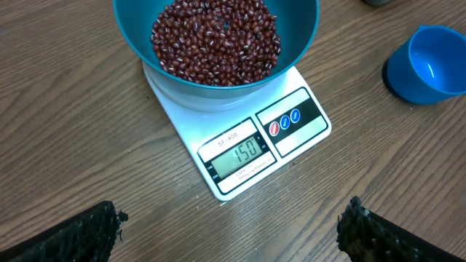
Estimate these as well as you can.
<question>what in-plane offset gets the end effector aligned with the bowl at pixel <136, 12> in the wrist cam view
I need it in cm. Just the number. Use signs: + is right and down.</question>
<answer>(-8.6, -7.6)</answer>
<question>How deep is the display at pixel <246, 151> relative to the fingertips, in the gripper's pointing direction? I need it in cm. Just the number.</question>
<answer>14.3</answer>
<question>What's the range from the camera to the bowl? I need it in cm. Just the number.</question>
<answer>20.9</answer>
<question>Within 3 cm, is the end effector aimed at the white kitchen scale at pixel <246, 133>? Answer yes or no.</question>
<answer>No</answer>
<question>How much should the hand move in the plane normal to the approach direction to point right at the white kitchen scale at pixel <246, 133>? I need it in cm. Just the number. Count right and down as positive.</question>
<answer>(1.4, 3.9)</answer>
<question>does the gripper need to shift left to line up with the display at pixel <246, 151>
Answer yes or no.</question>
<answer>No</answer>
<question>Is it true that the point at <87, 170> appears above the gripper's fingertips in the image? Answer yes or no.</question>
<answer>Yes</answer>
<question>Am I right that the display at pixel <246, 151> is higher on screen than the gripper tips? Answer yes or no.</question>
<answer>Yes</answer>
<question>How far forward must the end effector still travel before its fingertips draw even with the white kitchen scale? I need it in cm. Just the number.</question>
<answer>15.3</answer>
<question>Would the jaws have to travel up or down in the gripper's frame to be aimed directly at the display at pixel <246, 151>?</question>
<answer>down</answer>
